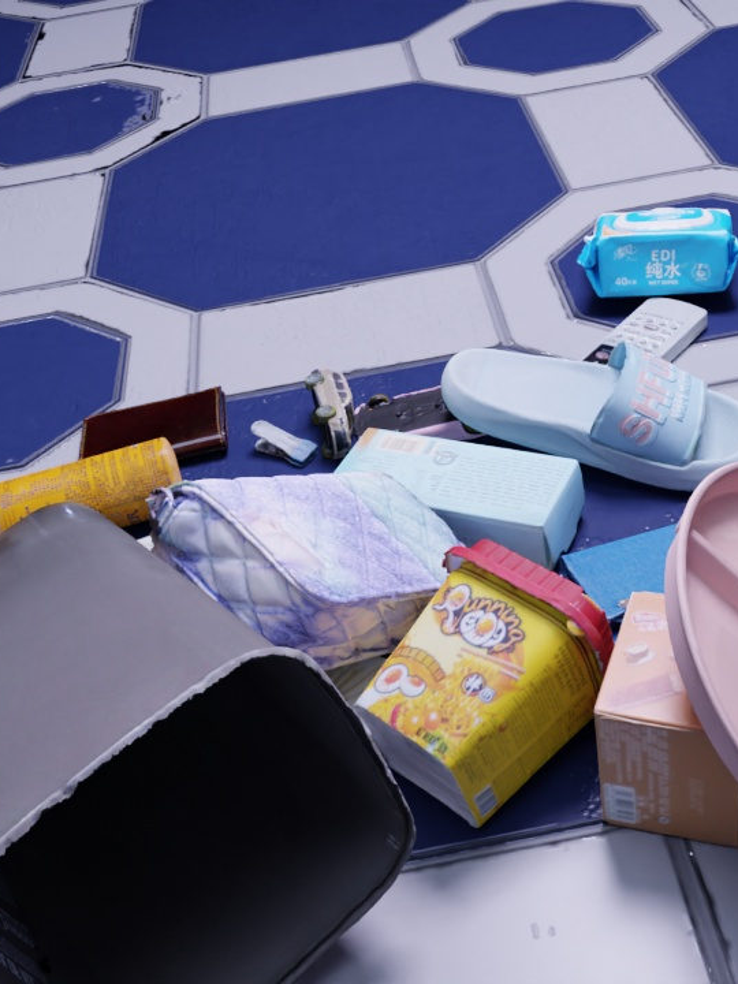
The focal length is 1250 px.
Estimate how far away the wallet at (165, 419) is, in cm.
103.9
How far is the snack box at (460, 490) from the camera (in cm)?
89.2
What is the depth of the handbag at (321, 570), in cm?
77.0
